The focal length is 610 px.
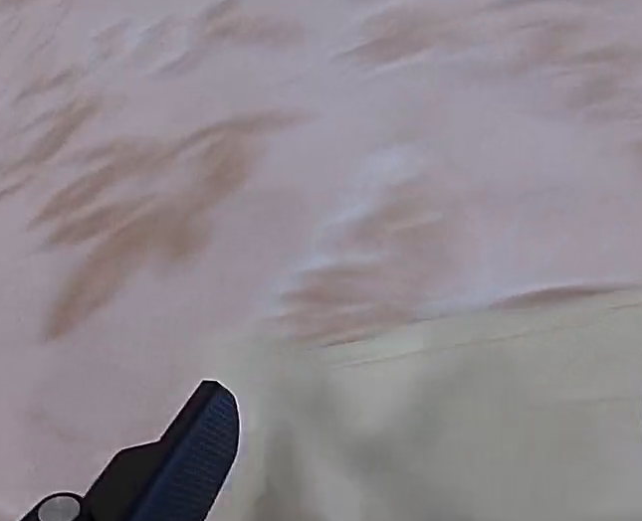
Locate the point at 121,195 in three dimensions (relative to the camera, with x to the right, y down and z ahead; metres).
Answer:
(-0.082, -0.025, 0.240)

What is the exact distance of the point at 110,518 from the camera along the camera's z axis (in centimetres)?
7.6

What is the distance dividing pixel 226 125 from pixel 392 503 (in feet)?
0.557

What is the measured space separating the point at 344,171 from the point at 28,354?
141 millimetres

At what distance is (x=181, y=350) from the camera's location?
199mm

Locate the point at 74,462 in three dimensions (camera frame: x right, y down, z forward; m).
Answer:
(-0.080, 0.064, 0.177)

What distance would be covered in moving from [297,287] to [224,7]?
7.46 inches

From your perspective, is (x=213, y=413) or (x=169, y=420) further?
(x=169, y=420)

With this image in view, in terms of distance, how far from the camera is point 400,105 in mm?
266

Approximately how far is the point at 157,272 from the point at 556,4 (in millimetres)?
268

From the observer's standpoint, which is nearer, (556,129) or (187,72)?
(556,129)

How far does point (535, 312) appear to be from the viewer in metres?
0.201

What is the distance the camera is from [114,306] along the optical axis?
20.9 centimetres

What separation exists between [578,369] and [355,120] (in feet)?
0.459

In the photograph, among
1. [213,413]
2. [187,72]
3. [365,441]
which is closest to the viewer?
[213,413]

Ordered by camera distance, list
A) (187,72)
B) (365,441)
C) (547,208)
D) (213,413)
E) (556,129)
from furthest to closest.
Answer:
(187,72) > (556,129) > (547,208) > (365,441) > (213,413)

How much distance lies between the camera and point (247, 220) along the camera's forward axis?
0.754 ft

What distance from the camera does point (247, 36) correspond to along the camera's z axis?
0.991 ft

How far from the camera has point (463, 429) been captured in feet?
0.588

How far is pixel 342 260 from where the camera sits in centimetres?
21.8

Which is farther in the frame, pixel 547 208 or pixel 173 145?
pixel 173 145

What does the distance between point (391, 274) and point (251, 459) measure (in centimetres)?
8.1

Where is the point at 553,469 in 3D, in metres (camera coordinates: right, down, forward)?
(0.068, 0.065, 0.168)
